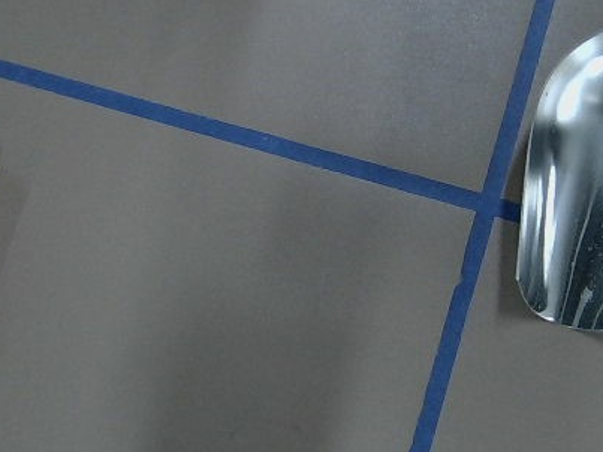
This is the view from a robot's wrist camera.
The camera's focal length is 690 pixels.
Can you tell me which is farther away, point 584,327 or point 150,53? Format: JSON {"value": "point 150,53"}
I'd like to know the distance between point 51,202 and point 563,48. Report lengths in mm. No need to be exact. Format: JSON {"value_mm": 286}
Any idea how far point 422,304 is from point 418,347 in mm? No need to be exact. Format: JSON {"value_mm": 22}
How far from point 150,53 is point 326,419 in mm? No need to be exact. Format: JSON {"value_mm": 219}
